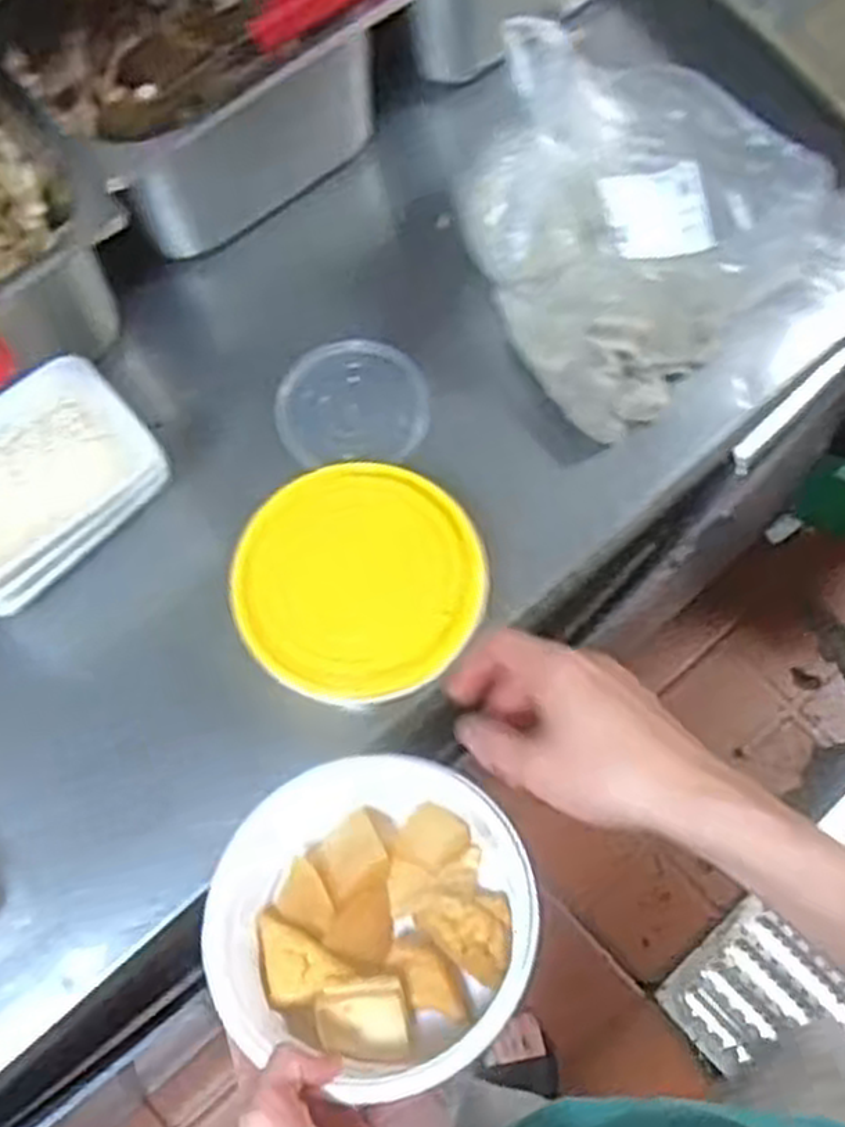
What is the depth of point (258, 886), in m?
0.531
